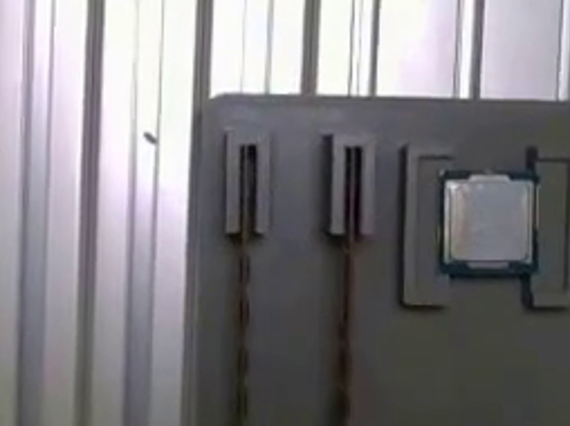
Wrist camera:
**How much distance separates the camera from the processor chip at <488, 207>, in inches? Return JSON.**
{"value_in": 12.4}

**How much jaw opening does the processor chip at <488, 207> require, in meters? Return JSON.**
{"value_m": 0.033}

